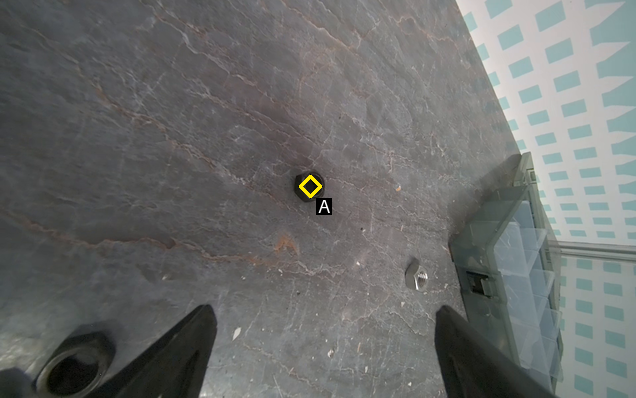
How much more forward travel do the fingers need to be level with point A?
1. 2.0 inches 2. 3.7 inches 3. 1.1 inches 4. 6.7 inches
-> 2
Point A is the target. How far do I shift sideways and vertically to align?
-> Left 0.3 inches, up 0.6 inches
